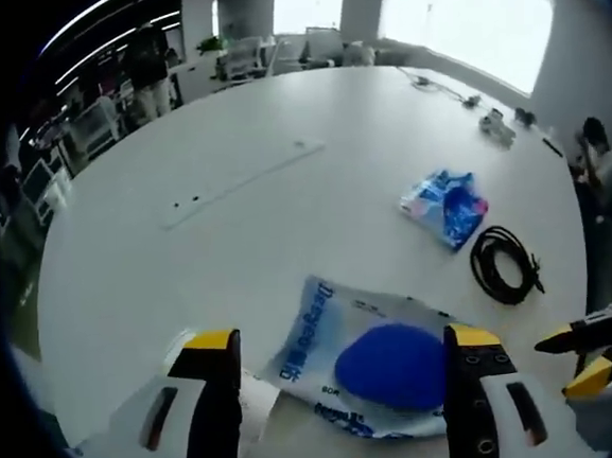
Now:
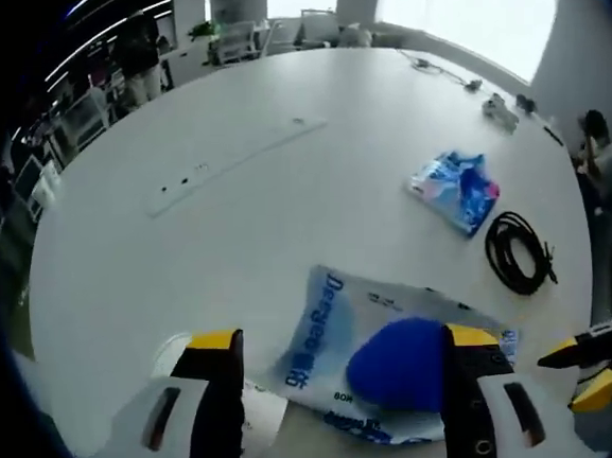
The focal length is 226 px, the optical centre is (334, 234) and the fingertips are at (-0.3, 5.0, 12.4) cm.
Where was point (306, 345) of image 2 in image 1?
[299, 343]
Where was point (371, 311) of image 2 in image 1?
[358, 315]
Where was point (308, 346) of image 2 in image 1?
[301, 343]
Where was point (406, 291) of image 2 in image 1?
[390, 299]
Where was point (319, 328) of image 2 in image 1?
[311, 329]
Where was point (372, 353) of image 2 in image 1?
[360, 353]
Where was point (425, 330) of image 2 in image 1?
[409, 334]
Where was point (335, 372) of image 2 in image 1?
[325, 368]
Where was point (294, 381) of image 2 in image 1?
[287, 374]
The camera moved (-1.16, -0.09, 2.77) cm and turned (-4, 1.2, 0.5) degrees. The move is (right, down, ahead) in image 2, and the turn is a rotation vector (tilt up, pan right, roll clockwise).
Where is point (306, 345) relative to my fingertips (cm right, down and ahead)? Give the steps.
Same point in image 1: (299, 343)
Lens distortion: small
Without the rotation = (299, 343) rotated by (4, -1.2, -0.5) degrees = (296, 325)
Parallax in y = 325 - 345 = -20 px
Pixels from centre = 325 - 234 = 91 px
Depth = (focal length * move down - pixels from centre * move ahead) / parallax = (226 * (-0.09) - 91 * 2.77) / (-20) = (-20.34 - 252.07) / (-20) = -272.41 / (-20) = 13.6 cm
Right of the camera: about -1.9 cm
Down from the camera: about 7.4 cm
From the fingertips = (right, down, depth) - fingertips = (-1.9, 7.4, 13.6) - (-0.3, 5.0, 12.4) = (-1.6, 2.4, 1.2) cm
Would closing now pinch that exact spot? no
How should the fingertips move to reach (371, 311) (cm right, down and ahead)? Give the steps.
Same point in image 1: (358, 315)
Lens distortion: small
Without the rotation = (358, 315) rotated by (4, -1.2, -0.5) degrees = (353, 297)
Parallax in x = 353 - 371 = -18 px
Pixels from centre = 353 - 334 = 19 px
Depth = (focal length * move right - pixels from centre * move ahead) / parallax = (226 * (-1.16) - 19 * 2.77) / (-18) = (-262.16 - 52.63) / (-18) = -314.79 / (-18) = 17.5 cm
Right of the camera: about 3.0 cm
Down from the camera: about 6.2 cm
From the fingertips = (right, down, depth) - fingertips = (3.0, 6.2, 17.5) - (-0.3, 5.0, 12.4) = (3.3, 1.2, 5.1) cm
Would closing now pinch that exact spot? no
